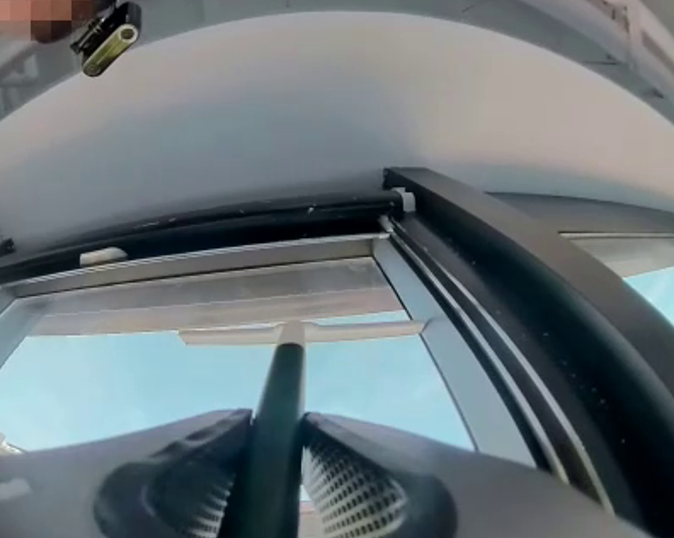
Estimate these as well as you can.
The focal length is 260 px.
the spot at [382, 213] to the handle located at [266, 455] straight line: 27.1 centimeters.
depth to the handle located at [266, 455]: 8.4 centimeters.
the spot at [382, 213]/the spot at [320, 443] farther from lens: The spot at [382, 213].
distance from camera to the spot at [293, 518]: 6.6 centimeters.
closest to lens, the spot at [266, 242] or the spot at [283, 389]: The spot at [283, 389].
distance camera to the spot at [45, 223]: 29.8 centimeters.
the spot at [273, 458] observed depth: 8.4 centimeters.
